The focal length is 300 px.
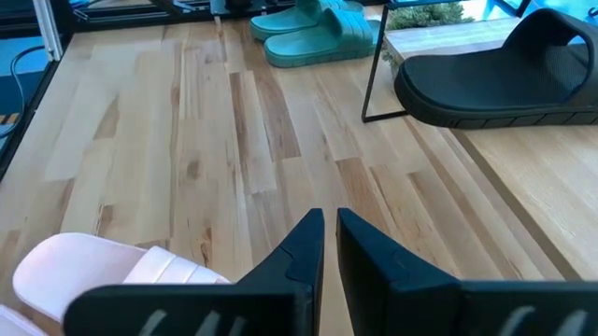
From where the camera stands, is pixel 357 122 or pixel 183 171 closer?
pixel 183 171

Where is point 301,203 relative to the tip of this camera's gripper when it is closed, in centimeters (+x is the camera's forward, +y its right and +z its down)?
(28.0, -1.3, 2.4)

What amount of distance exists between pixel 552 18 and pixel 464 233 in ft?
0.775

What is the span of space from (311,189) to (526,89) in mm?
252

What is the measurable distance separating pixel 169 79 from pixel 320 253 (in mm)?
571

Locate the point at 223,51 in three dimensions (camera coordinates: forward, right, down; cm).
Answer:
(61.5, -16.3, -24.1)

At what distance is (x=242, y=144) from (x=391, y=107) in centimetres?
25.6

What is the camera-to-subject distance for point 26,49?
1.987 ft

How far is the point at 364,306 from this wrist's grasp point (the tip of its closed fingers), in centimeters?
3.9

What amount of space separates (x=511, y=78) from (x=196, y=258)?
36.8 centimetres

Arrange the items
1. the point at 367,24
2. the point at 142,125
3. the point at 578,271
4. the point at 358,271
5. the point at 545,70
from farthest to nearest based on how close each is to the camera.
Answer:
the point at 367,24 → the point at 142,125 → the point at 545,70 → the point at 578,271 → the point at 358,271

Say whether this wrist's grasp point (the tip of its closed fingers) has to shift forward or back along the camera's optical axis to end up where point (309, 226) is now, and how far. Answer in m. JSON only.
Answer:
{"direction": "back", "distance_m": 0.021}

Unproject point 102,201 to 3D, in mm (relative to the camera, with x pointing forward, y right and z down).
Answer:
(386, -259, 41)

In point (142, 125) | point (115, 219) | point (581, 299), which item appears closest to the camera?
point (581, 299)

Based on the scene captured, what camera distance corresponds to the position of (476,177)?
42.0 centimetres

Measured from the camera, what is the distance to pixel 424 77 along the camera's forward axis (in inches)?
10.56

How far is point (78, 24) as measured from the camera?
0.652 metres

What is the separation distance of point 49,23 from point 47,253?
0.517 m

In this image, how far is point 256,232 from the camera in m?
0.362

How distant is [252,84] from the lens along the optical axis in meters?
0.548

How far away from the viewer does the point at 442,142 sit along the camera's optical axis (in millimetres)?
463

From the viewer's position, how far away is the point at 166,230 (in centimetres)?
36.2

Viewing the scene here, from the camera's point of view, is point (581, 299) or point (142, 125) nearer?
point (581, 299)

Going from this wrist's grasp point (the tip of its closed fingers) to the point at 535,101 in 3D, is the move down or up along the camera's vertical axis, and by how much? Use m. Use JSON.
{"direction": "up", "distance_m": 0.077}

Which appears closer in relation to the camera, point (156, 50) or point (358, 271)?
point (358, 271)

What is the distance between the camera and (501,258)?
346 millimetres

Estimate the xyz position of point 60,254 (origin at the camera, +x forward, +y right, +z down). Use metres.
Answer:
(0.312, -0.254, 0.088)
